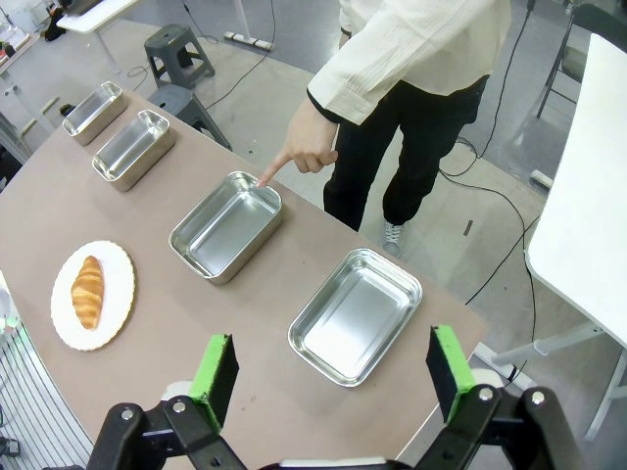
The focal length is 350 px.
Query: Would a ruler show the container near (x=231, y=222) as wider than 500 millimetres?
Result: no
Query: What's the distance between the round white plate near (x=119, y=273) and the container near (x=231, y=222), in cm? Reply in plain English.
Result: The actual distance between the round white plate near (x=119, y=273) and the container near (x=231, y=222) is close to 24.1 centimetres.
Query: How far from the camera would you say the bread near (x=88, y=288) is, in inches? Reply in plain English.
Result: From the lens, the bread near (x=88, y=288) is about 22.0 inches away.
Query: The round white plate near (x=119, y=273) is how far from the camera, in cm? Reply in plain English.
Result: The camera is separated from the round white plate near (x=119, y=273) by 59.9 centimetres.
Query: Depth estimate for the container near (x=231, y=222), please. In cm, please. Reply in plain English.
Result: The z-distance from the camera to the container near (x=231, y=222) is 63.1 centimetres.
